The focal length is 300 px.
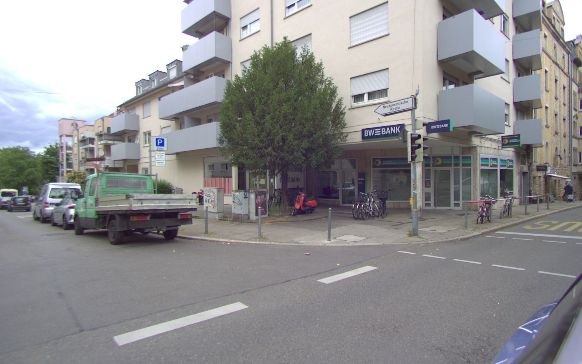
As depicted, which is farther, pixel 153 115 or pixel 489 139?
pixel 153 115

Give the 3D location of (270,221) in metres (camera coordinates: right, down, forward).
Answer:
(-0.83, 1.54, 12.04)

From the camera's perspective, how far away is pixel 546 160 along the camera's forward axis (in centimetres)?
2686

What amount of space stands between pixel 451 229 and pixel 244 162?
7.61m

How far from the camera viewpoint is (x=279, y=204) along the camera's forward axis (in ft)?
46.7

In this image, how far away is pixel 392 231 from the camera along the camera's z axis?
974 cm

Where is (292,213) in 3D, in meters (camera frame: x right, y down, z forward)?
(0.07, 1.38, 13.60)

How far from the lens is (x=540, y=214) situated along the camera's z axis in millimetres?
14924

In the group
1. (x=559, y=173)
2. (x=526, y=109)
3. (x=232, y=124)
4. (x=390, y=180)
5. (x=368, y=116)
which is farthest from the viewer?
(x=559, y=173)

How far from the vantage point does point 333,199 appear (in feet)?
62.2

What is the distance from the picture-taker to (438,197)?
16391 millimetres

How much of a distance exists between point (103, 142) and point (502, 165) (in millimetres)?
38332

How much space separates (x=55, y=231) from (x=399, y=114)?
581 inches

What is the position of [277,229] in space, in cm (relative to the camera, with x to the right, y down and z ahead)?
(-44, 155, 1024)

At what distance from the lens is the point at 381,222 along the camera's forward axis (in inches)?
456

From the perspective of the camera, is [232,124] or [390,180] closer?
[232,124]

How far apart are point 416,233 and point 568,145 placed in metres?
35.4

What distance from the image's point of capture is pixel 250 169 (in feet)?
40.6

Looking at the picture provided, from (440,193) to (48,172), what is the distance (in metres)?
74.1

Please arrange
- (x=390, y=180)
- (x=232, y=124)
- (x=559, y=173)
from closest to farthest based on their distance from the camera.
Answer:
(x=232, y=124) → (x=390, y=180) → (x=559, y=173)

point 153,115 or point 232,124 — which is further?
point 153,115

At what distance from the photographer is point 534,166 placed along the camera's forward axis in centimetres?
2380

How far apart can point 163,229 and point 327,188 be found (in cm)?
1299
